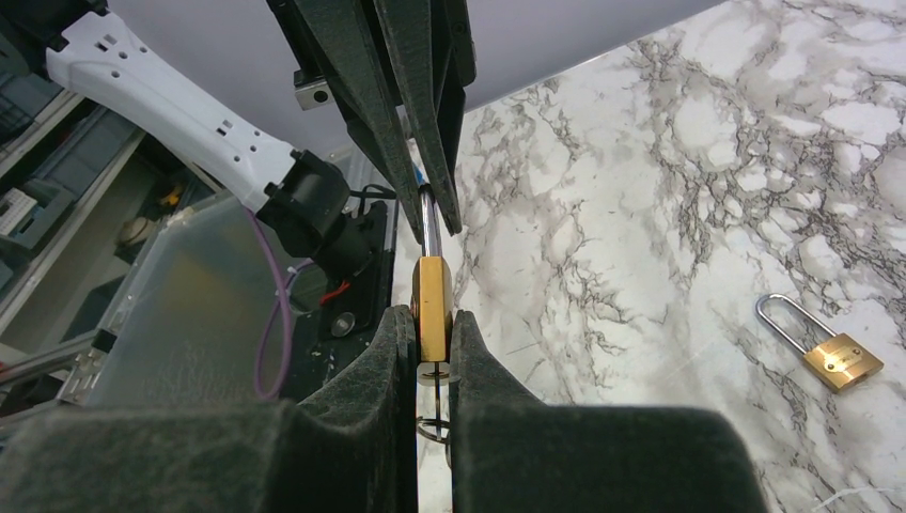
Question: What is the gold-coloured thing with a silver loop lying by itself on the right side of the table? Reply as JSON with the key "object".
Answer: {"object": "padlock"}

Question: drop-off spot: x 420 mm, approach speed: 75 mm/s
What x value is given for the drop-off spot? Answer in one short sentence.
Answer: The drop-off spot's x value is 420 mm.

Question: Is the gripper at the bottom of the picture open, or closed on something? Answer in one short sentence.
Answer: The gripper is closed on a brass-coloured object.

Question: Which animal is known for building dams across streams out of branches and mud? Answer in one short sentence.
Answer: Beavers are known for building dams out of branches and mud.

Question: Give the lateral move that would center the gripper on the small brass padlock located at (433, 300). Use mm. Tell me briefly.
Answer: Best guess: 1 millimeter left.

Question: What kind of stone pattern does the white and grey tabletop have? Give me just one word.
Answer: Marble

